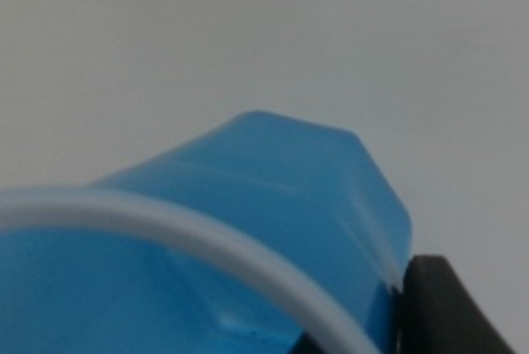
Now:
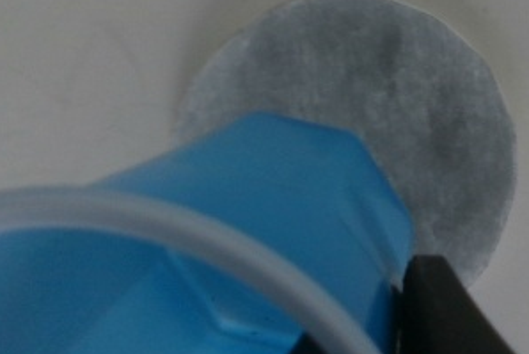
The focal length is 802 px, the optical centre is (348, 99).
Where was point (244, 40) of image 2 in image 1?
out of view
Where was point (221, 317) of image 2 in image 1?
moved
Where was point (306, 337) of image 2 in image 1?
on the gripper
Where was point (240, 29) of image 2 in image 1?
out of view
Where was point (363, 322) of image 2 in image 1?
on the gripper
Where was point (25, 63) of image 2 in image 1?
out of view
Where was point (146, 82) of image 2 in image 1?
out of view
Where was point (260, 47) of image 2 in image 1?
out of view
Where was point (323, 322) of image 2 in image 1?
on the gripper
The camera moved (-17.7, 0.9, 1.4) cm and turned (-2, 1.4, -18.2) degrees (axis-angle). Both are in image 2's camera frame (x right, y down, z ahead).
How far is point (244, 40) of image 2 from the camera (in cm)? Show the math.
Same point in image 1: out of view, so can't triangulate
Estimated depth ≈ 19.8 cm
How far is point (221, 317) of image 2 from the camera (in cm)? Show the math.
Same point in image 1: it moved, so can't triangulate
Estimated depth ≈ 16.6 cm
